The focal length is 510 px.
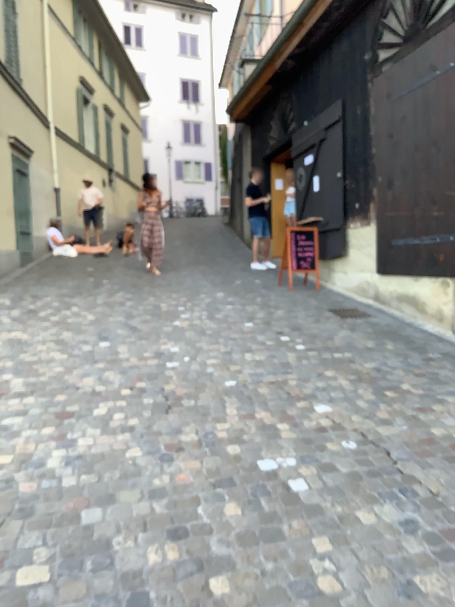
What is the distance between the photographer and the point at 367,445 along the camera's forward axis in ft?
9.04

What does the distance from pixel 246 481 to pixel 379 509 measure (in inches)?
23.7

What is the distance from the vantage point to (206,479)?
2.43 meters

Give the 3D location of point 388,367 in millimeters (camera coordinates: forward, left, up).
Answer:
(4035, -1275, -556)

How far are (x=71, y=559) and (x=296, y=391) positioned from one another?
2.00 m

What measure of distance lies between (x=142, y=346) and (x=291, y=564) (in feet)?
9.60

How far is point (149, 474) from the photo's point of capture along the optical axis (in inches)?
97.0

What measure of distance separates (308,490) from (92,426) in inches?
51.6

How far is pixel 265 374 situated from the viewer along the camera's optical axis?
388 cm

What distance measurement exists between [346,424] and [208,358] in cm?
153

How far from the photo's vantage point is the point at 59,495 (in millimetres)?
2277

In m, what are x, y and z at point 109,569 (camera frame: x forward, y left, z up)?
(1.84, 0.42, -0.98)

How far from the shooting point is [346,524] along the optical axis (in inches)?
82.8

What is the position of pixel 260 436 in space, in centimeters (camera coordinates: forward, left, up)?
(288, -19, -78)

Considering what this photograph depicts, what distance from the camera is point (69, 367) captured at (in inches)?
157

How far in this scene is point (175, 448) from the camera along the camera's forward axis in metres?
2.72

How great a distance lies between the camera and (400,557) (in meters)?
1.92

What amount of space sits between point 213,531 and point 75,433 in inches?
45.3
